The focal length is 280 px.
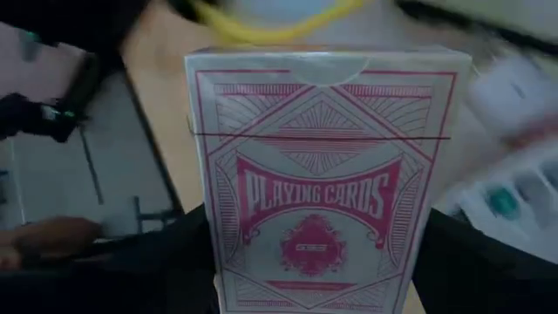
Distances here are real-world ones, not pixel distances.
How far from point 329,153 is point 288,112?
0.01 m

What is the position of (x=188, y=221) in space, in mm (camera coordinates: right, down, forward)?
(-26, 18, 80)

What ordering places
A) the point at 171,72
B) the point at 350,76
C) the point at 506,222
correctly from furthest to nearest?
the point at 171,72 > the point at 506,222 > the point at 350,76

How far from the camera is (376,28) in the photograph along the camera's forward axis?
0.851 feet

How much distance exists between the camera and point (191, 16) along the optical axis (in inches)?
15.82

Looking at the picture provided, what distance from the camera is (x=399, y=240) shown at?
0.08 m

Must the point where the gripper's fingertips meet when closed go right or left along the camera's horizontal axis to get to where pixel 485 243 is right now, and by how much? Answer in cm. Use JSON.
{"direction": "right", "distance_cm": 3.9}

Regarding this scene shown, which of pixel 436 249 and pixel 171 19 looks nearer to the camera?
pixel 436 249

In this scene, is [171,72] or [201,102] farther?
[171,72]

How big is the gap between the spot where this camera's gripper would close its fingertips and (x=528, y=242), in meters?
0.19

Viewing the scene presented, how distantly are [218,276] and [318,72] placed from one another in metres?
0.07

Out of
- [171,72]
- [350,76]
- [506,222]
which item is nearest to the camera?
[350,76]

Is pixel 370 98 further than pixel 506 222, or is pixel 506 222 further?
pixel 506 222

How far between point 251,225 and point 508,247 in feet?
0.21

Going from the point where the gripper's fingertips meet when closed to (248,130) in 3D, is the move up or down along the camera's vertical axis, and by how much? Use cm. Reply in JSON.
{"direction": "up", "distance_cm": 2.6}

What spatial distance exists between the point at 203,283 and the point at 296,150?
4.8cm

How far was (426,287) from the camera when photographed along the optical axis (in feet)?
0.27

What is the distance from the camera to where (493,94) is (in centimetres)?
21.0

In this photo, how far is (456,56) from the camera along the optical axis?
0.208ft

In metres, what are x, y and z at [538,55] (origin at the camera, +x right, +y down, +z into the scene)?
(0.180, -0.072, 0.197)

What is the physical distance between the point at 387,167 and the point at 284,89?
0.110 ft

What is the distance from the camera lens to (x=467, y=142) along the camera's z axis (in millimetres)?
218

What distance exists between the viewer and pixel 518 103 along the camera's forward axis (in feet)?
0.66

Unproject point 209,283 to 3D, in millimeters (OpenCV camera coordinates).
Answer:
(-22, 39, 88)

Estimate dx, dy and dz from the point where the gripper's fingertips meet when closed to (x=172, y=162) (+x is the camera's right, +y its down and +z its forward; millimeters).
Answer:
(-171, -12, 312)

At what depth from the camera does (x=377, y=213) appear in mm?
80
